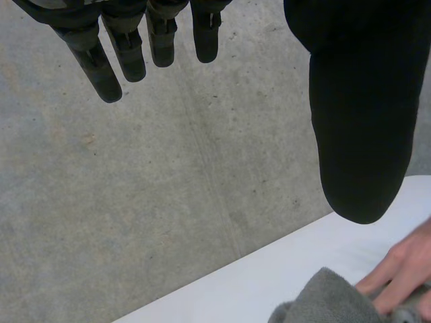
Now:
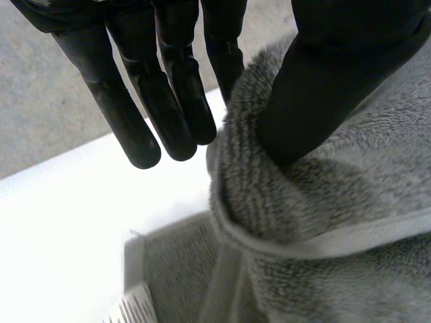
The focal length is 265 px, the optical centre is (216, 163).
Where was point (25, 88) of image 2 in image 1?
[123, 247]
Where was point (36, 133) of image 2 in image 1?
[124, 287]
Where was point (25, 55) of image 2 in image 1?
[128, 220]
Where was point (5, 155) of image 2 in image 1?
[95, 309]
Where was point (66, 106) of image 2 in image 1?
[152, 261]
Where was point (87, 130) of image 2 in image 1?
[168, 282]
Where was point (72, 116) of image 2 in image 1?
[156, 269]
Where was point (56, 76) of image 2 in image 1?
[148, 235]
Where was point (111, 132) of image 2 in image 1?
[188, 284]
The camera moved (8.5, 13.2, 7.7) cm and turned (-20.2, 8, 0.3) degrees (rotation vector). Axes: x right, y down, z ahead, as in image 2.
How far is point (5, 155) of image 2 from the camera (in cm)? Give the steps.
In image 1: (95, 309)
Lens distortion: small
Corrected for the turn = (95, 309) rotated by (20.2, -8, -0.3) degrees = (66, 210)
Shift in x = 66 − 5 = 61 px
Pixels from centre = 66 − 216 = -150 px
Depth = (focal length × move right − pixels from centre × move ahead) / shift = (265 × 8.5 − (-150) × 7.7) / 61 = (2252.5 − (-1155)) / 61 = 3407.5 / 61 = 55.9 cm
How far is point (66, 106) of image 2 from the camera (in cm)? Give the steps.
In image 1: (152, 261)
Lens distortion: small
Corrected for the turn = (152, 261) rotated by (20.2, -8, -0.3) degrees = (117, 166)
Shift in y = 166 − 106 = 60 px
Pixels from centre = 166 − 163 = 3 px
Depth = (focal length × move down − pixels from centre × move ahead) / shift = (265 × 13.2 − 3 × 7.7) / 60 = (3498 − 23.1) / 60 = 3474.9 / 60 = 57.9 cm
